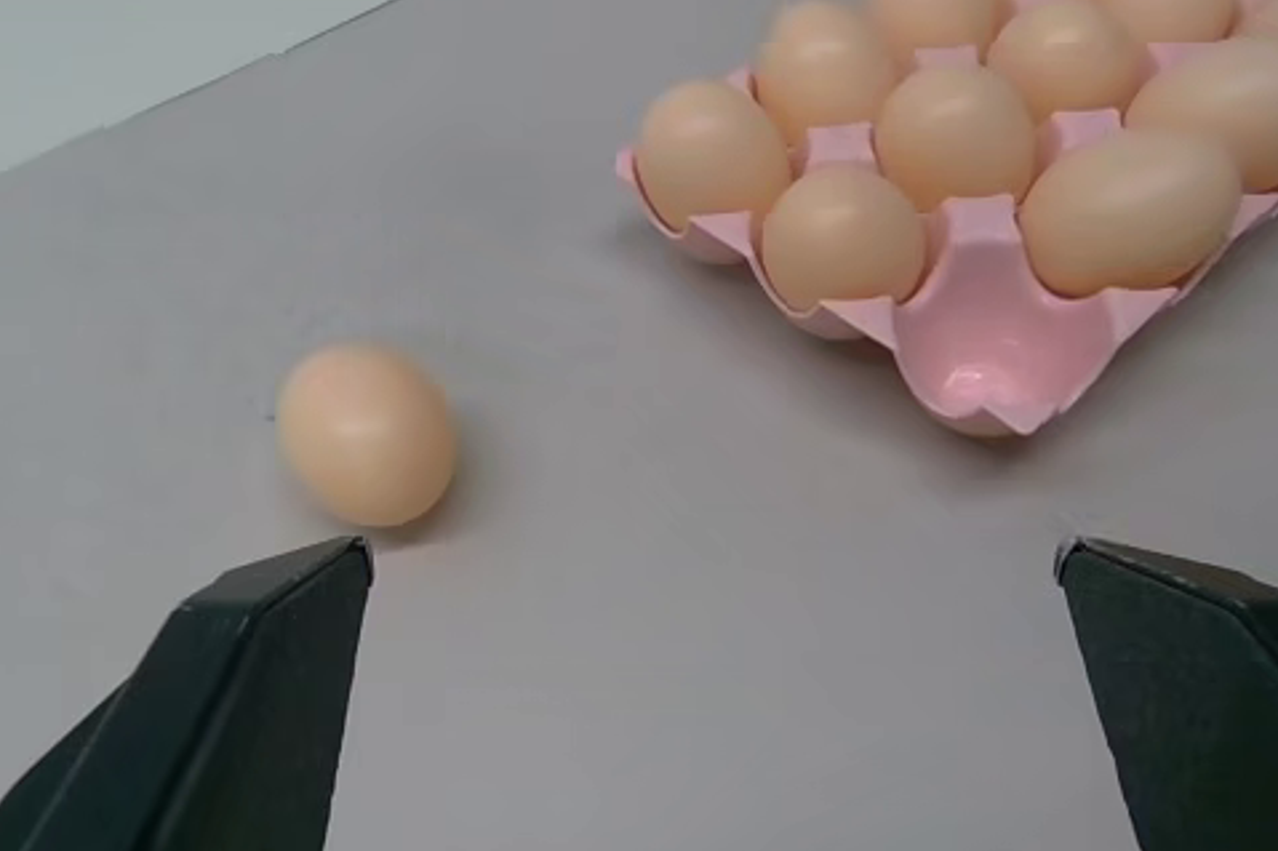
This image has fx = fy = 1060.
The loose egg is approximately 4.4cm in width.
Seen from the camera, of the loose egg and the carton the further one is the carton.
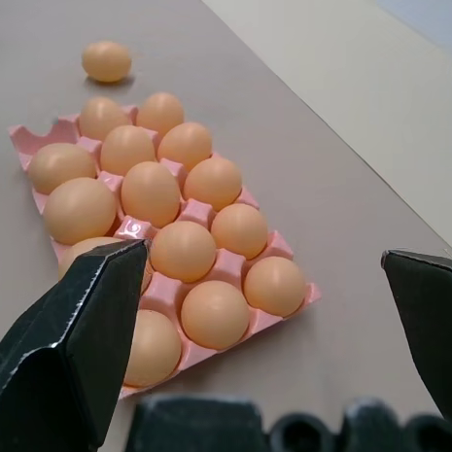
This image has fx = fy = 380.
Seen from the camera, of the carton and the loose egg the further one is the loose egg.
